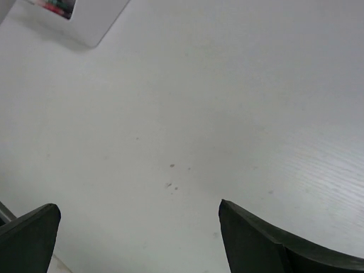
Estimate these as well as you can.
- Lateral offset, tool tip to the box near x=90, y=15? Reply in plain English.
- 0.09 metres to the left, more or less.
